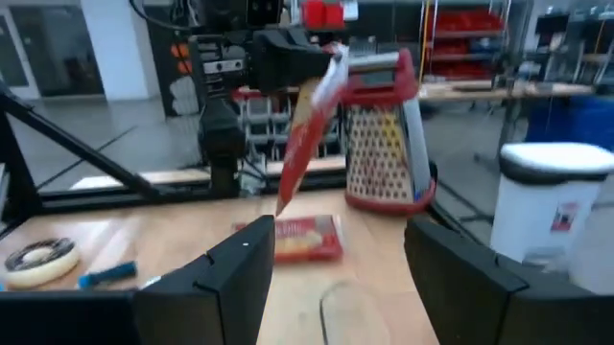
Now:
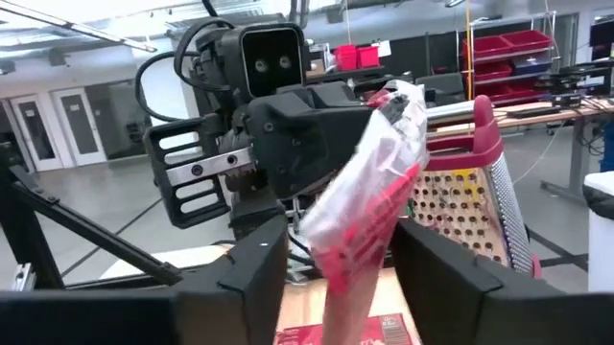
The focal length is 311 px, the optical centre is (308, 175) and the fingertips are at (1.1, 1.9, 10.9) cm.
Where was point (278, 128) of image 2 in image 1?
[268, 52]
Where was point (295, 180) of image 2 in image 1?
[274, 86]
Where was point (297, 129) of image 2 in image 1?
[278, 55]
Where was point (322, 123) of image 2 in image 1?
[292, 54]
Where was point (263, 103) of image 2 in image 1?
[262, 33]
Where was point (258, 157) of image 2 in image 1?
[252, 66]
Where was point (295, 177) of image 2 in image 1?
[274, 85]
